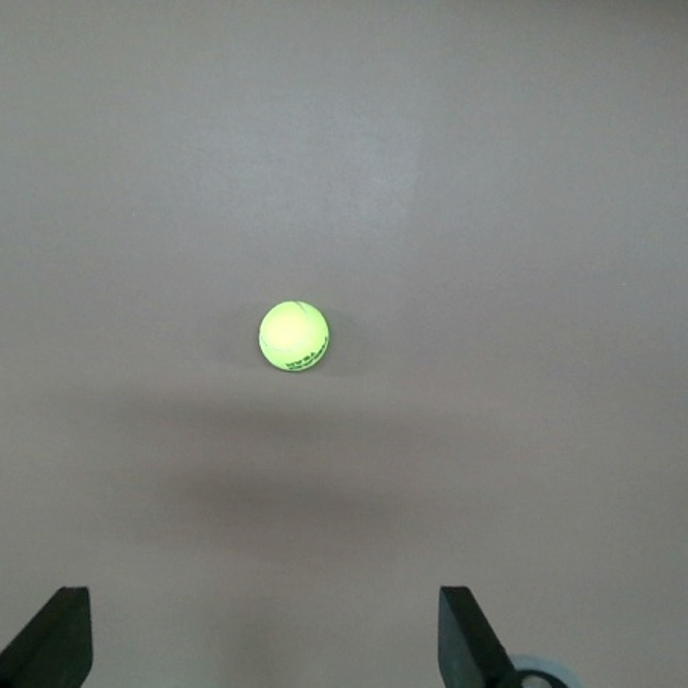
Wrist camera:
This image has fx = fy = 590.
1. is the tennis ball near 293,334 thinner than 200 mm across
yes
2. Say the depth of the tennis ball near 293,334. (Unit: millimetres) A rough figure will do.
543 mm
